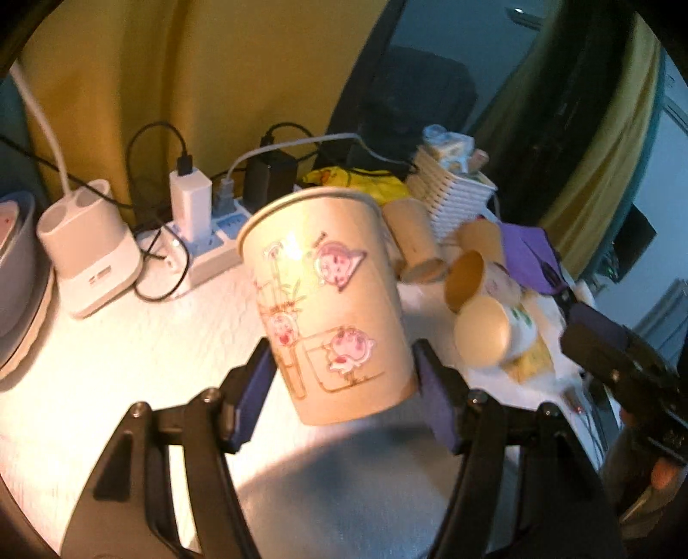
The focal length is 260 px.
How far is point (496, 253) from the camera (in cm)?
31.7
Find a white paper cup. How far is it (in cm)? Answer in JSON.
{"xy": [314, 251], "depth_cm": 9.6}
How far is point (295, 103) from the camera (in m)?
0.236
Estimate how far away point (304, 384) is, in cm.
9.6
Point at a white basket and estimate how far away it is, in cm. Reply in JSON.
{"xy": [452, 198], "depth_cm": 32.5}
